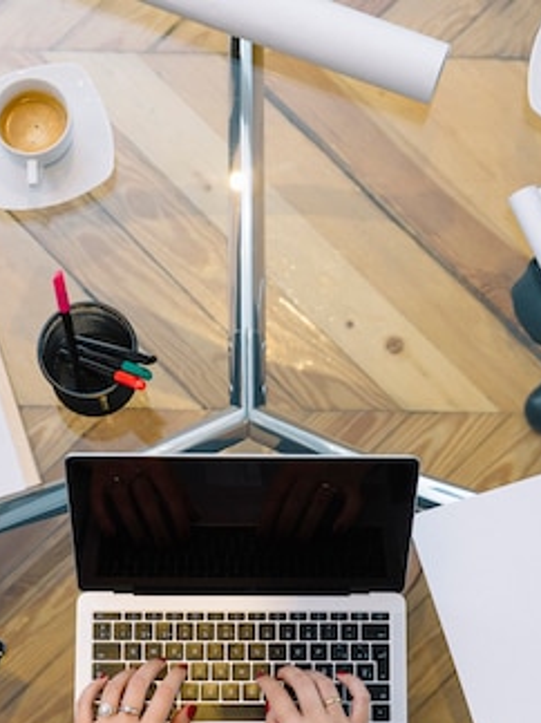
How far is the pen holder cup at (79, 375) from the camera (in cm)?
118.5
